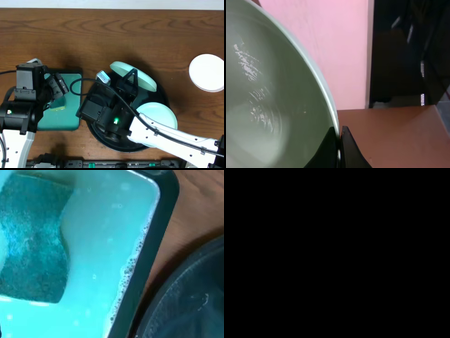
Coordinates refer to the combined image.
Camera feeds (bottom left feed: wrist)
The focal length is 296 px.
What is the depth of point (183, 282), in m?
0.327
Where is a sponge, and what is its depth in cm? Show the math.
Location: (34, 239)
Edges: (28, 300), (36, 176)
Span in pixels = √((36 − 28)² + (300 − 176)²) = 124 px
Actual span ≈ 11.5 cm
Distance from the camera = focal length × actual span / span in pixels = 296 × 11.5 / 124 = 27.5 cm
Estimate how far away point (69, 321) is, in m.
0.295
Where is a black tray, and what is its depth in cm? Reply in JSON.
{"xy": [196, 304], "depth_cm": 33.0}
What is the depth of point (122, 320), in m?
0.303
